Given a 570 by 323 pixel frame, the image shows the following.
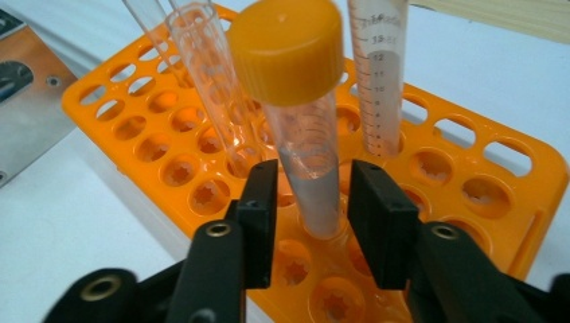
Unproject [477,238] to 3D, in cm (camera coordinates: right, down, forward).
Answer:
(7.2, 2.9, 10.8)

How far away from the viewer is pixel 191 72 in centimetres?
9.3

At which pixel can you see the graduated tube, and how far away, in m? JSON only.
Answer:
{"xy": [379, 74], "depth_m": 0.094}

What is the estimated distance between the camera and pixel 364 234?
81 mm

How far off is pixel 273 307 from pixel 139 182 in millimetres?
86

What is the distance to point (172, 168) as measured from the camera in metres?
0.141

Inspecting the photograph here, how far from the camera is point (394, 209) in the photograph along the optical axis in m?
0.067

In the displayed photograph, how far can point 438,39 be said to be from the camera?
9.04 inches

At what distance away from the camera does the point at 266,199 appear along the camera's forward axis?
0.239ft

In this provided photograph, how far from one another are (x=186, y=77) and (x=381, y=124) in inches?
4.61

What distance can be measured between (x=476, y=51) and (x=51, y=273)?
0.321m

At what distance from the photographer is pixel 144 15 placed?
0.136m

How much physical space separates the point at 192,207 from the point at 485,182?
12.3 cm

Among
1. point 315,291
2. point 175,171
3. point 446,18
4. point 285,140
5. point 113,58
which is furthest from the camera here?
point 446,18

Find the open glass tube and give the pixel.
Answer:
(209,81)

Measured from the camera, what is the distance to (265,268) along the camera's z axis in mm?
72

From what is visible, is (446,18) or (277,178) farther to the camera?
(446,18)

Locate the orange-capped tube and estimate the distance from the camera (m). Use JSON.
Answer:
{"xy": [303, 113], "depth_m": 0.054}

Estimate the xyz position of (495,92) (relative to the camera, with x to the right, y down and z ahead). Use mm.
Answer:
(142, -47, 195)

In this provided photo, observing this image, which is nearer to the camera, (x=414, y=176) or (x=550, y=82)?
(x=414, y=176)
